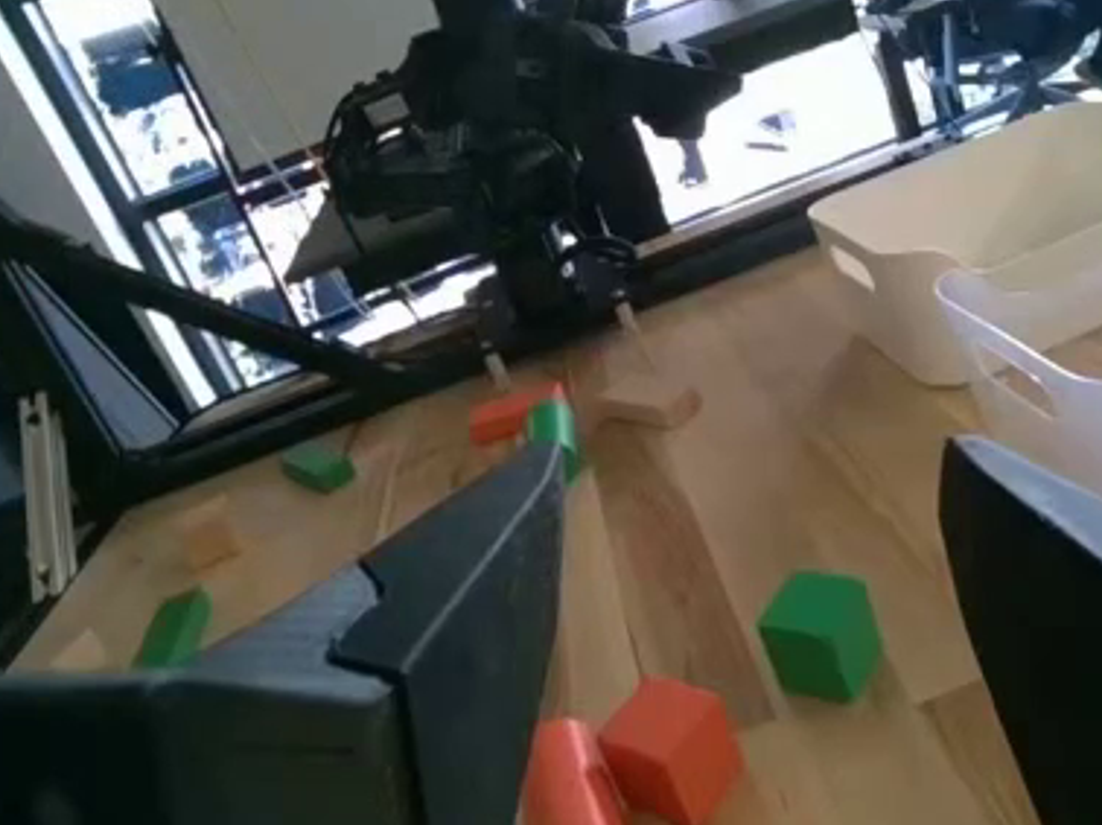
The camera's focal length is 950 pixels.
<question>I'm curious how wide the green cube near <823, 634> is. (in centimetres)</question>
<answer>Around 4.0 centimeters.</answer>
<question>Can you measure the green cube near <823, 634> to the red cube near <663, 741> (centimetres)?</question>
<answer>Around 6.3 centimeters.</answer>
